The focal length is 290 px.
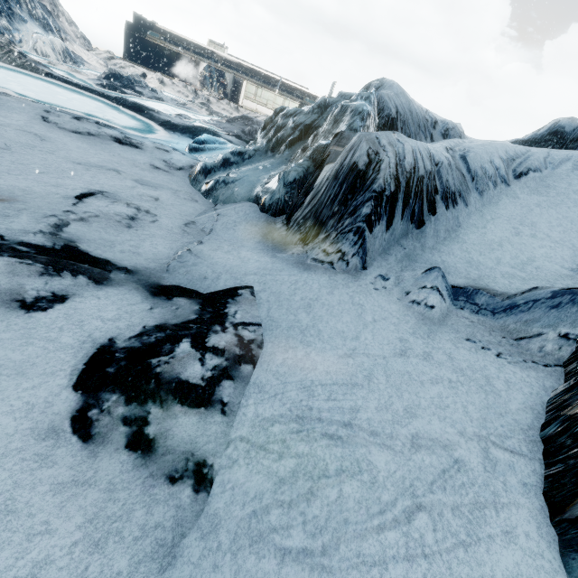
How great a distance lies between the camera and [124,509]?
2250mm

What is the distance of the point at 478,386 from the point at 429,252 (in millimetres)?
2939

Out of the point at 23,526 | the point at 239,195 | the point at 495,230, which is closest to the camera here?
the point at 23,526

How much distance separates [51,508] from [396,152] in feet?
21.7

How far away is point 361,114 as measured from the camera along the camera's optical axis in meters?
7.50

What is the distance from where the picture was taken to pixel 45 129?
9.28 metres

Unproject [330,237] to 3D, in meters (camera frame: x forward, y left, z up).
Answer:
(5.64, -0.80, 1.00)

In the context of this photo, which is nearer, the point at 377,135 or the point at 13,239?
the point at 13,239

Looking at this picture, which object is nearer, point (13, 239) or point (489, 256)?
point (13, 239)

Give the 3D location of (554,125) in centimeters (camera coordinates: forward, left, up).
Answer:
(1521, -1395, 863)

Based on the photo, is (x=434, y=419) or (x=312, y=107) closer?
(x=434, y=419)

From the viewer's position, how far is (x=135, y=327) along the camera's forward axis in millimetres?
3576

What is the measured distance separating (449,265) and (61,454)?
5826 mm

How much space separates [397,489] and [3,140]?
435 inches

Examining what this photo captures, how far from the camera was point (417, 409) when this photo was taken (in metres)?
3.06

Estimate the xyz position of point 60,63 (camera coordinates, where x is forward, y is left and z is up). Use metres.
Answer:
(20.75, 16.44, 16.18)

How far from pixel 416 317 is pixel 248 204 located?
18.5 ft

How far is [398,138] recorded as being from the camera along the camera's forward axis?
227 inches

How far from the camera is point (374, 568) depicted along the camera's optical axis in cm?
207

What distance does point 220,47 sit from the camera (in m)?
38.1

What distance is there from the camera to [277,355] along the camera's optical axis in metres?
3.68

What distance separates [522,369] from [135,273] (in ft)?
18.1

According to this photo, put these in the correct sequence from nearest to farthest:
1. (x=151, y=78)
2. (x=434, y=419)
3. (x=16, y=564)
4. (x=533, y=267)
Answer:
(x=16, y=564), (x=434, y=419), (x=533, y=267), (x=151, y=78)
